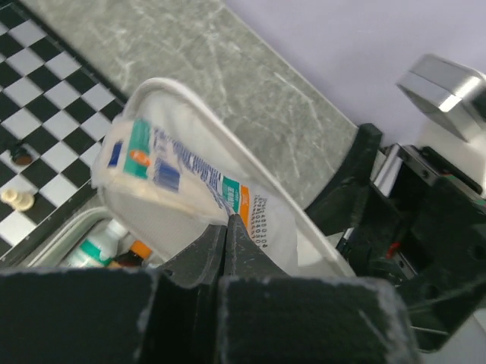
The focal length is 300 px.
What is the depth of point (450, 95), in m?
0.151
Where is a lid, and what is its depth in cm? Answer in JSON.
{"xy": [142, 252], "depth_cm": 41.8}
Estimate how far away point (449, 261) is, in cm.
16.1
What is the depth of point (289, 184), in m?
0.569
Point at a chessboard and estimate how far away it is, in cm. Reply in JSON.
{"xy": [59, 106], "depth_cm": 44.8}
